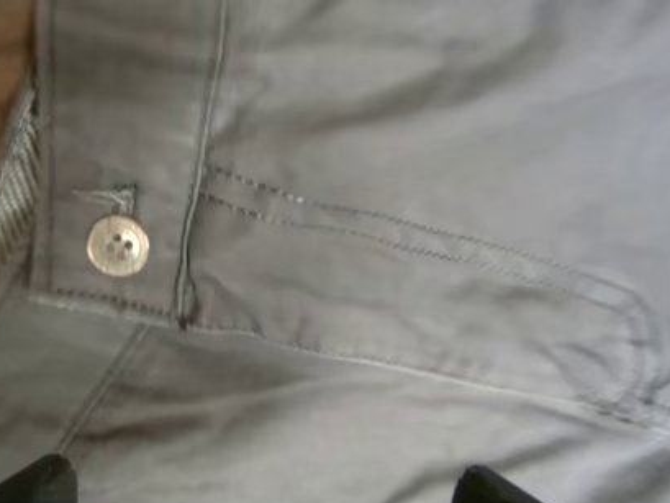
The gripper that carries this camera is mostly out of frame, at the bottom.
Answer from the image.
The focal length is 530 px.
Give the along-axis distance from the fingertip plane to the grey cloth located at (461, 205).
3.5 in
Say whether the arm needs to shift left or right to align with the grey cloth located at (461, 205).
Right
